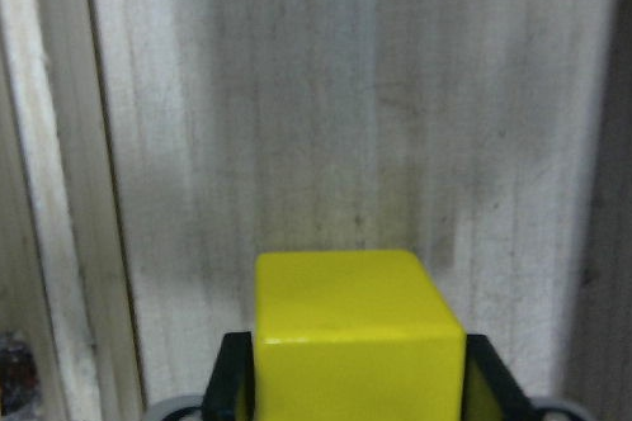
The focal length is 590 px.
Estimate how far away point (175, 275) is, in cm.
17.7
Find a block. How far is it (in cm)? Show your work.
Pixel: (361, 340)
Edge pixels: (255, 365), (462, 365)
Span in pixels = 462 − 255 = 207 px
Physical span ≈ 4.7 cm
Distance from the camera = focal length × physical span / span in pixels = 590 × 4.7 / 207 = 13.4 cm
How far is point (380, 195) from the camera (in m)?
0.175
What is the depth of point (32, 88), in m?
0.123
